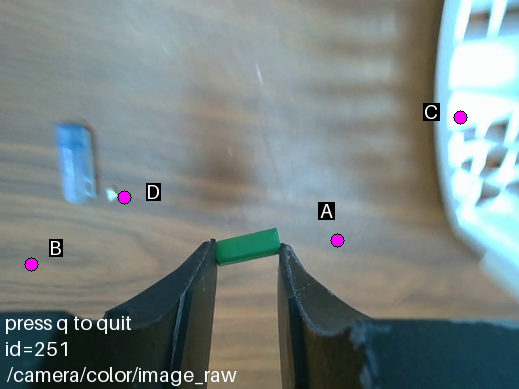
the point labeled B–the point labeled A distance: 19.7 cm
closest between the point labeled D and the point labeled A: the point labeled D
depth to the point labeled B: 19.3 cm
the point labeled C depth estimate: 18.9 cm
